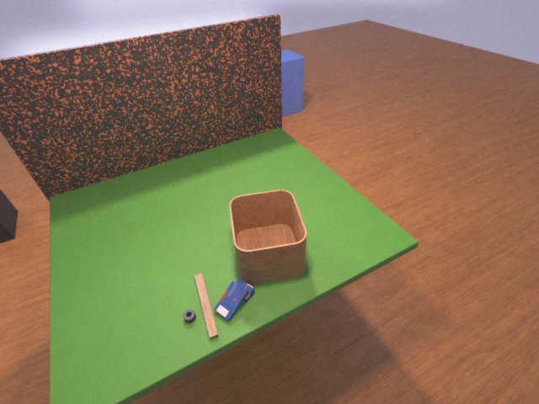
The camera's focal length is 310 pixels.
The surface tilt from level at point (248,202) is 90°.
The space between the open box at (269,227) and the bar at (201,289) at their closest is 9.6 centimeters.
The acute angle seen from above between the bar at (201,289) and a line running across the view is 69°.
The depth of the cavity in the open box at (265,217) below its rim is 14.0 centimeters.
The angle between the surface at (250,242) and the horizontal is 0°.
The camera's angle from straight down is 48°.
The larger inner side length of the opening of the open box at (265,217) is 20.4 centimeters.
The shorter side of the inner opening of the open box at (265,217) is 17.6 centimeters.
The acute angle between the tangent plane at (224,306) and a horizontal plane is 22°.
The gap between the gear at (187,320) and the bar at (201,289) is 2.0 centimeters.
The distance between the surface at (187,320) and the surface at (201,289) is 8.9 centimeters.
